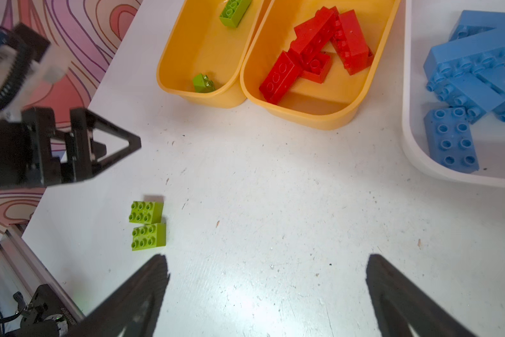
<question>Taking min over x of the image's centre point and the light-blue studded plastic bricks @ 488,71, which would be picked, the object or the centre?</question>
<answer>The centre.</answer>
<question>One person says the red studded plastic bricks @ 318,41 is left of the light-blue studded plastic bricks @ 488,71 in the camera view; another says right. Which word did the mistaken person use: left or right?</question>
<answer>Right.</answer>
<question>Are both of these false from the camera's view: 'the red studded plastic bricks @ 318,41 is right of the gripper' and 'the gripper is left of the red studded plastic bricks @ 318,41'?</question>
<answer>No.</answer>
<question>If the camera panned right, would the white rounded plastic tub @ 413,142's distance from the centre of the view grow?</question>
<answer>No.</answer>
